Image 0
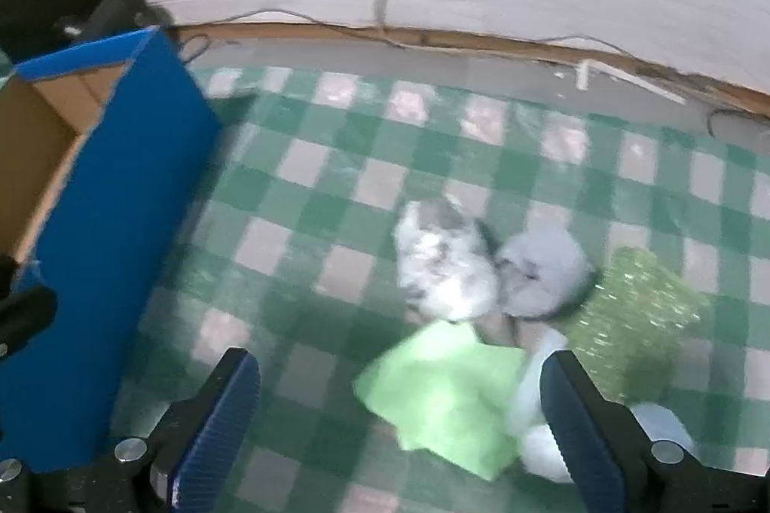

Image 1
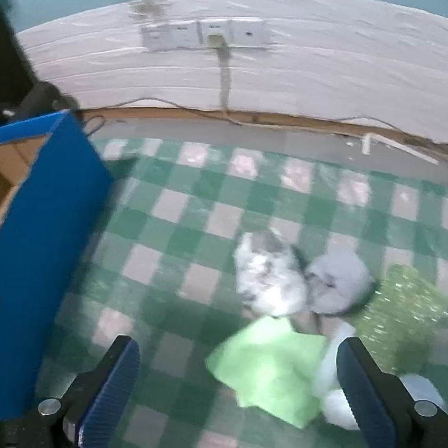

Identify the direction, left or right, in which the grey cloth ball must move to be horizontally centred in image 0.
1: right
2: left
2
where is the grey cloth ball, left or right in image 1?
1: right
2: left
1
